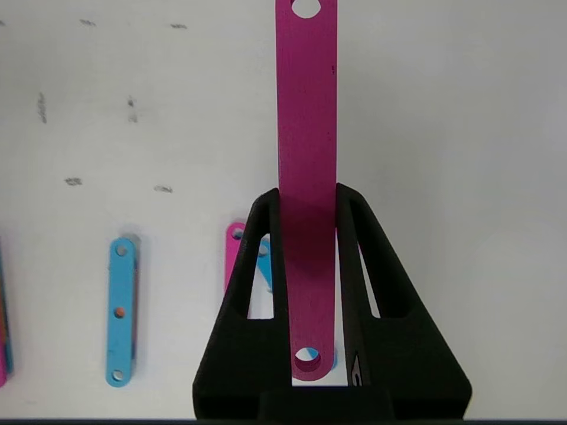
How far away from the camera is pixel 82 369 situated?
312 mm

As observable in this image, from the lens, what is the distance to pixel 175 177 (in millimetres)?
317

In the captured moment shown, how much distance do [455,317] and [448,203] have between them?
92 mm

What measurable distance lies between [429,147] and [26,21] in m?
0.36

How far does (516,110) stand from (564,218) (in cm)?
9.5

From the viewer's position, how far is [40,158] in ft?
1.05

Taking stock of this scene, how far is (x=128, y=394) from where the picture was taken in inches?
12.21

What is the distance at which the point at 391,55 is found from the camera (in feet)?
1.05

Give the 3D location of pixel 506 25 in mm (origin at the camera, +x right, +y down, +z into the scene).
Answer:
(184, -154, 320)

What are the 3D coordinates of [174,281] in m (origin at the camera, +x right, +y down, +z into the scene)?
(-0.089, 0.057, 0.313)

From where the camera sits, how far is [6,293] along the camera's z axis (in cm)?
31.5

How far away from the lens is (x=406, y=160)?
0.32m

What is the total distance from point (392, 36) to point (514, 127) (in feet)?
0.41

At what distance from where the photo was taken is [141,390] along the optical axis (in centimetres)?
31.0

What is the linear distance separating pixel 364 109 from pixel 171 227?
186 millimetres

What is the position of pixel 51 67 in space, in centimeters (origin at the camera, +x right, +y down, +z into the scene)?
(-19.9, -12.4, 32.4)

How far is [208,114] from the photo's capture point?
0.32 meters

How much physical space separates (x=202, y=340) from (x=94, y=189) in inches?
6.08
